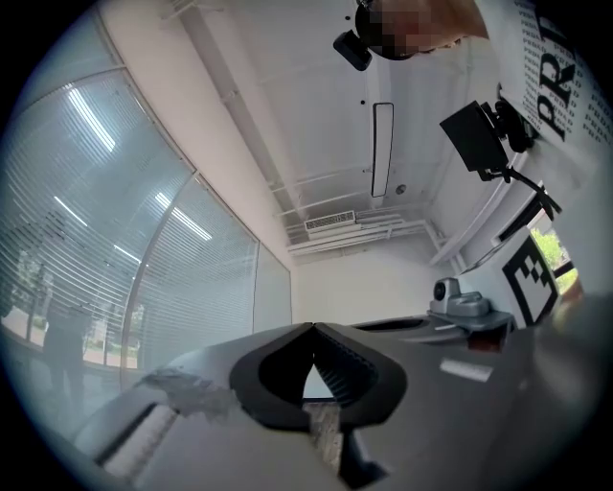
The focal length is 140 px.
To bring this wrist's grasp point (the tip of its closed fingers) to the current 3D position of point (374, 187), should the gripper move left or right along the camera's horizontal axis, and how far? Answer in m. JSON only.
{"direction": "right", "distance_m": 0.974}

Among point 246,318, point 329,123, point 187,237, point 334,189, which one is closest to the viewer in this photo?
point 187,237

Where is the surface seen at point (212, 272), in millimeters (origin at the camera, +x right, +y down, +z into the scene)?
(-866, 237, 1128)

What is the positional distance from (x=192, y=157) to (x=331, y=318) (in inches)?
132.61

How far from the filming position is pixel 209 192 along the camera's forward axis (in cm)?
120.8

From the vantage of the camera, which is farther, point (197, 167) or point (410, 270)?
point (410, 270)

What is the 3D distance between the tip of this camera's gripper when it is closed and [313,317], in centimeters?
321.0

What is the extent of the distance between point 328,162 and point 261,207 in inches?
55.74

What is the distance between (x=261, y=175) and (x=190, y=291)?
2.296m

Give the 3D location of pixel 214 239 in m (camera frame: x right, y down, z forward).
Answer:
(-0.907, -0.066, 1.222)

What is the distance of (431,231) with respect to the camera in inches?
102.85

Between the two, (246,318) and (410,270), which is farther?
(410,270)

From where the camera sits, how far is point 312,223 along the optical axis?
3.099 m

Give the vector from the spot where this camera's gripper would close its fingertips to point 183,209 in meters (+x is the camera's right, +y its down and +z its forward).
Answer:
(-1.001, -0.342, 0.793)

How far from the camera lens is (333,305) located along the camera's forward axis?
2987 mm

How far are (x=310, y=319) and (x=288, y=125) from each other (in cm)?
361.8

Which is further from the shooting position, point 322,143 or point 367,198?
point 367,198

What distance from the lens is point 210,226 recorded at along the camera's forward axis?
3.896ft

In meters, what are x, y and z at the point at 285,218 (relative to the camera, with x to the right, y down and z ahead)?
(-0.575, -0.675, 3.404)

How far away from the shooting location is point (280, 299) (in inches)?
95.62

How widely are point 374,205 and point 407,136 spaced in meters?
1.595

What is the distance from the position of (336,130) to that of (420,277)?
3354mm

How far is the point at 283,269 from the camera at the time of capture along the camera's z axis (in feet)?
9.505

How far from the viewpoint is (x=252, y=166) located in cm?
215.2

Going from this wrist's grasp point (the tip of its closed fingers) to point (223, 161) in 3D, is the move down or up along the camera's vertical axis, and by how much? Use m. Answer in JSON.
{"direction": "up", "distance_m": 1.063}

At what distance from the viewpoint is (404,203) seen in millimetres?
3133

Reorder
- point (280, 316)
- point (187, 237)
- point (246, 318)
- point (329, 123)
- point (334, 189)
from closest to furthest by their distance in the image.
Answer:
point (187, 237) → point (246, 318) → point (329, 123) → point (280, 316) → point (334, 189)
